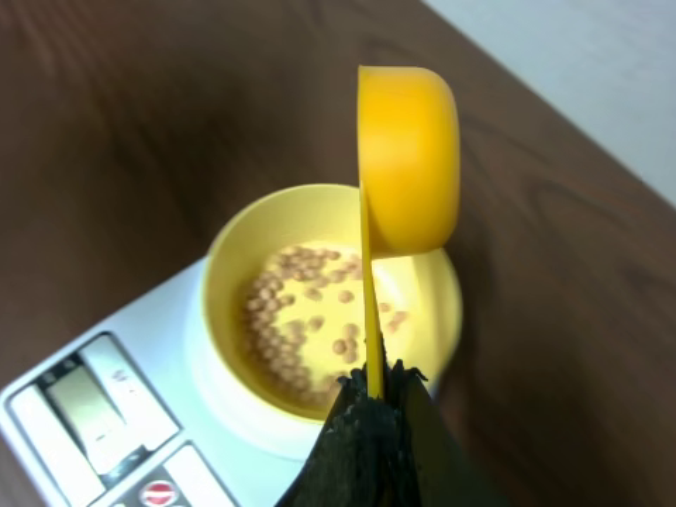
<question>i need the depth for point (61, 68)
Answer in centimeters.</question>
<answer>approx. 35.1 cm</answer>
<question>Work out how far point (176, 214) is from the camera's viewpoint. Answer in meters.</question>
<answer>approx. 0.310 m</answer>
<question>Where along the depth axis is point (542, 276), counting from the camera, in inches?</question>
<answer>approx. 13.3 in</answer>
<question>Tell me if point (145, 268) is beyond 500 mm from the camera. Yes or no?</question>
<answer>no</answer>
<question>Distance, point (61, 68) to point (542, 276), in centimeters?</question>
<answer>approx. 39.4 cm</answer>
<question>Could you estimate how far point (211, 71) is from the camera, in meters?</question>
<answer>approx. 0.376 m</answer>
